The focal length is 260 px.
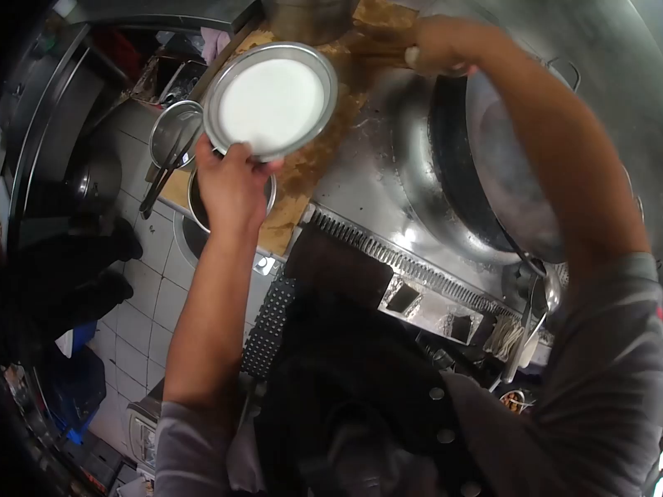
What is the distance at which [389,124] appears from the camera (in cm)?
47.8

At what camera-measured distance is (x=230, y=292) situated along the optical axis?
24.9 centimetres

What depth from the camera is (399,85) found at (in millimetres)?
460

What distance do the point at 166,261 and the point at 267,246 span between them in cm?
103.3

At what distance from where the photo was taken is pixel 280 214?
17.20 inches

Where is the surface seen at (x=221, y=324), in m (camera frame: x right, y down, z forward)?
(-0.117, 0.079, 0.243)

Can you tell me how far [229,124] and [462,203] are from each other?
1.319 feet

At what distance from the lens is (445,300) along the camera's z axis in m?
0.51

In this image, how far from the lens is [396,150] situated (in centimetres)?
49.1

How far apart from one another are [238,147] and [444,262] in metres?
0.48

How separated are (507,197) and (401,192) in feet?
0.72

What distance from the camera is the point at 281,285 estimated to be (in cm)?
123.0

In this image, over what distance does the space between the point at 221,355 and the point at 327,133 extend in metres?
0.38

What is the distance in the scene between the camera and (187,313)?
240mm

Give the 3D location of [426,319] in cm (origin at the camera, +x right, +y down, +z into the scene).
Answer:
(19.0, 14.7, 48.0)

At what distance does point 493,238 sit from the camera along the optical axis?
0.43m

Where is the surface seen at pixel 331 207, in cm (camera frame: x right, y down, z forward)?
(-0.1, -8.1, 50.2)
